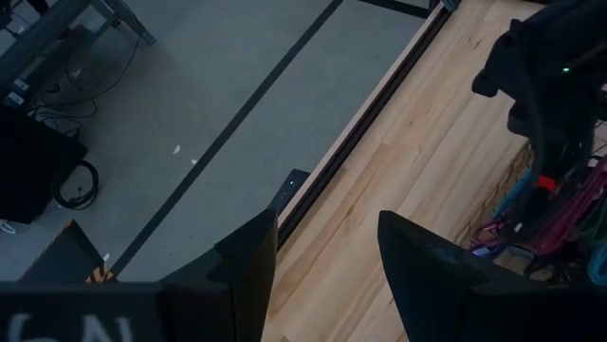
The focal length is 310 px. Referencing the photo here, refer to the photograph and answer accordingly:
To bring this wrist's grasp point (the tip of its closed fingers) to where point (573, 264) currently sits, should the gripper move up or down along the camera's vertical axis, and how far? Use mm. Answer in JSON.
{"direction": "down", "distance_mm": 97}

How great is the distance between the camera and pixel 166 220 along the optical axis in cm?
170.9

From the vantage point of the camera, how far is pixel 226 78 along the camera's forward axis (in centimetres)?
201.6

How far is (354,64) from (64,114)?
2.23m

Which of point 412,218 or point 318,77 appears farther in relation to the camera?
point 318,77

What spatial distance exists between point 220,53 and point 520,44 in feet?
7.08

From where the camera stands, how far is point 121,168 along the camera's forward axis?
196.3cm

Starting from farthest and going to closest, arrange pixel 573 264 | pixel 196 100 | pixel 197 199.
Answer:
pixel 196 100
pixel 197 199
pixel 573 264

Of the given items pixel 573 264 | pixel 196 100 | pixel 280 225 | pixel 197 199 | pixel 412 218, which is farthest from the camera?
pixel 196 100

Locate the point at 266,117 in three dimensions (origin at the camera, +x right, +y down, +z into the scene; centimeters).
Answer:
(-22.6, -32.8, 179.1)

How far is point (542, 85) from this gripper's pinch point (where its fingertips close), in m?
0.26

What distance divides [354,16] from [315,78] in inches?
19.70

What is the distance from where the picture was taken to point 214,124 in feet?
6.18

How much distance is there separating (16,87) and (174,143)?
129.4cm

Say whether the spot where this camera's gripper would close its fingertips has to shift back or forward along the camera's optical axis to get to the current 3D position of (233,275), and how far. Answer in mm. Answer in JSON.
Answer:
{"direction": "back", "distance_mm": 47}

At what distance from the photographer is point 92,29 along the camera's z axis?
2549 millimetres

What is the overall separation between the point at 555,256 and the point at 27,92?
115.32 inches

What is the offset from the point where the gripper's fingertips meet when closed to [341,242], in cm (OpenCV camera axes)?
(5.3, 10.1, 42.6)

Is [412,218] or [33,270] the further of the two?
[33,270]

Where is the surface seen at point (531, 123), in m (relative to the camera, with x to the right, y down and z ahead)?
(0.220, -0.049, 0.296)

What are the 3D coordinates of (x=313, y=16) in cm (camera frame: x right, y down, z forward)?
(5.0, -103.5, 201.5)

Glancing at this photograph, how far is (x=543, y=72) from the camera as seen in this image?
0.25m

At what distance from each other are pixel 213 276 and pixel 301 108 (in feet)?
5.66

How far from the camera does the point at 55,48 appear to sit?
2.47 m

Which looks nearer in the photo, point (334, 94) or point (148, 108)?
point (334, 94)

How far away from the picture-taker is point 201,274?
0.06 meters

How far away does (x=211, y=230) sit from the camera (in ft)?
5.25
